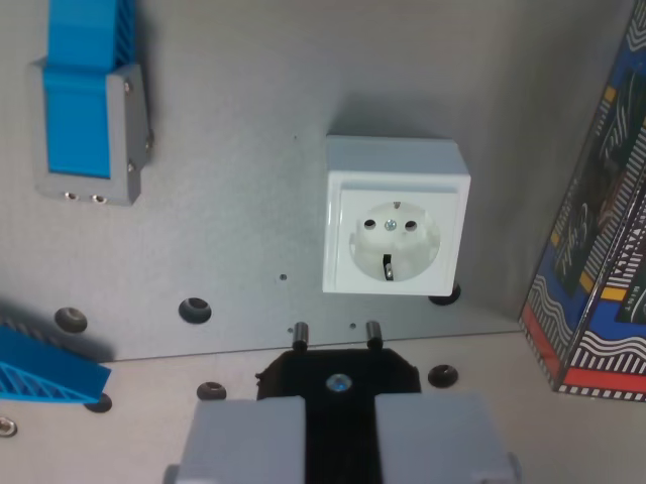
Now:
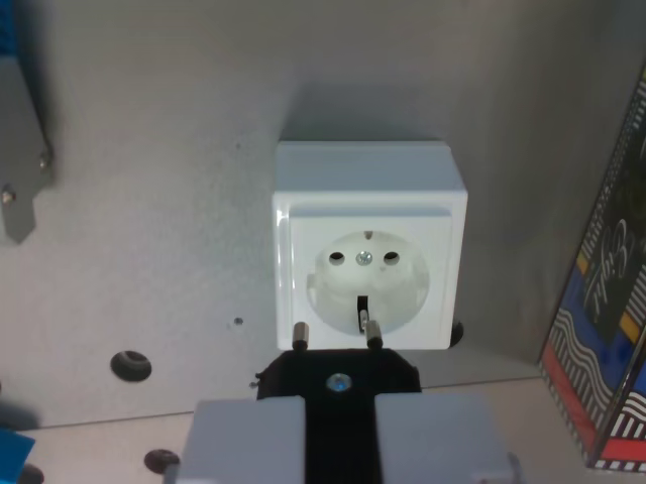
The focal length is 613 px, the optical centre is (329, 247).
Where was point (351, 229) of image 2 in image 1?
[385, 200]
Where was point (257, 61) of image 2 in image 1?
[315, 73]
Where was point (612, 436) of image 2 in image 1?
[571, 365]
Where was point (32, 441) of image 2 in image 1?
[109, 371]
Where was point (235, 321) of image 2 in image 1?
[280, 277]
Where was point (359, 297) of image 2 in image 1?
[385, 255]
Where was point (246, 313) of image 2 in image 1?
[291, 269]
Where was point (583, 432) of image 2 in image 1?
[550, 363]
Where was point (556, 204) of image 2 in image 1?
[536, 191]
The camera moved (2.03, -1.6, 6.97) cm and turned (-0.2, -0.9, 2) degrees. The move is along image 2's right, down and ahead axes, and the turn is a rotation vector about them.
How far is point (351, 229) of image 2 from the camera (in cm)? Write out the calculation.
Match in image 1: (385, 200)
Lens distortion: small
Corrected for the turn = (385, 200) rotated by (0.2, 0.9, -2) degrees = (393, 196)
Disparity in x = 393 - 351 = 42 px
Pixels from centre = 393 - 329 = 64 px
Depth = (focal length * move right - pixels from centre * move ahead) / disparity = (613 * 2.03 - 64 * 6.97) / 42 = (1244.39 - 446.08) / 42 = 798.31 / 42 = 19.0 cm
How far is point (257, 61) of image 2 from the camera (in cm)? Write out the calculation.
Match in image 1: (315, 73)
Lens distortion: small
Corrected for the turn = (315, 73) rotated by (0.2, 0.9, -2) degrees = (319, 71)
Disparity in x = 319 - 257 = 62 px
Pixels from centre = 319 - 329 = -10 px
Depth = (focal length * move right - pixels from centre * move ahead) / disparity = (613 * 2.03 - (-10) * 6.97) / 62 = (1244.39 - (-69.7)) / 62 = 1314.09 / 62 = 21.2 cm
